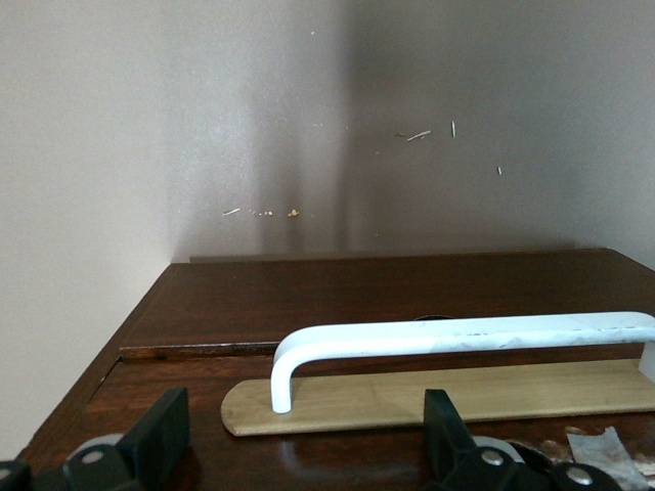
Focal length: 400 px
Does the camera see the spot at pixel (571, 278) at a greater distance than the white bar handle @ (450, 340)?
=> Yes.
